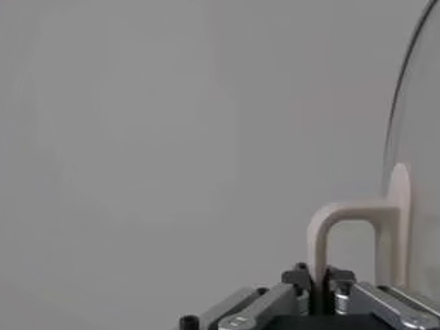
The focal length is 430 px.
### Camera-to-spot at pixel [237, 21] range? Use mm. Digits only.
546

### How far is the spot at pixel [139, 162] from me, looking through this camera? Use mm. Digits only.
591

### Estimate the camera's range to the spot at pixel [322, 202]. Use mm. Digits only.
550

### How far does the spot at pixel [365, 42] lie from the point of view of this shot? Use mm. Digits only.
515

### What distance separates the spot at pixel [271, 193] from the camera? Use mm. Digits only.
563

